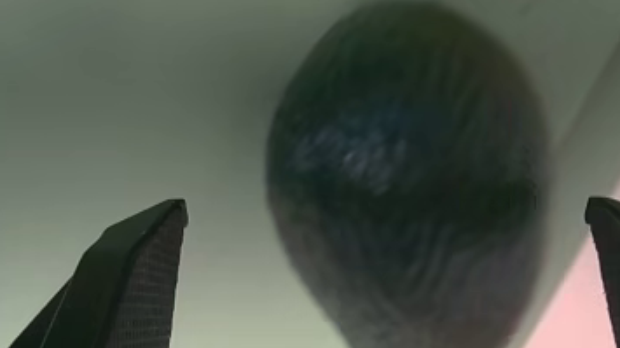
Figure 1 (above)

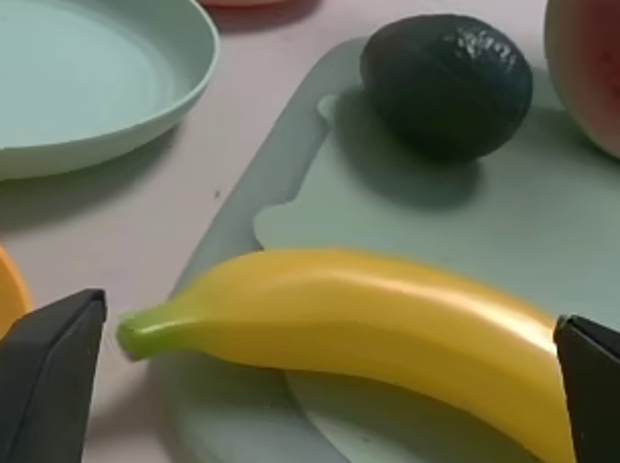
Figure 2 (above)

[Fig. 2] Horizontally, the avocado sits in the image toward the right.
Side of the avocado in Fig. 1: right.
